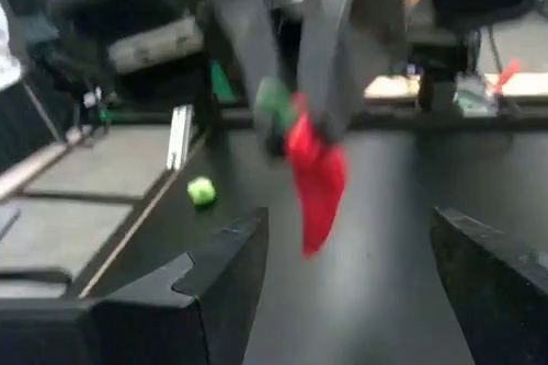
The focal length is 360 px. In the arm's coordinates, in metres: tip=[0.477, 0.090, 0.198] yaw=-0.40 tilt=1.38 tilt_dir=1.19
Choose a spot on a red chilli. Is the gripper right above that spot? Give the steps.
Red chilli: at (315, 184)
Going straight down, the gripper lands at: (359, 226)
Error right in the picture ≈ -0.011 m
Error up in the picture ≈ -0.004 m
Picture right, in the arm's axes = (cos(yaw), sin(yaw)) = (cos(-0.40), sin(-0.40)) = (0.921, -0.389)
Picture up, in the arm's axes = (-sin(yaw), cos(yaw)) = (0.389, 0.921)
Move = error right × picture right + error up × picture up = -0.011 × (0.921, -0.389) + (-0.004) × (0.389, 0.921) = (-0.012, 0.001) m
Goal = tip + move = (0.477, 0.090) + (-0.012, 0.001) = (0.465, 0.091) m
Length of the move = √((-0.012)² + 0.001²) = 0.012 m
Lined up (within 0.02 m)? 0.012 < 0.02, so yes
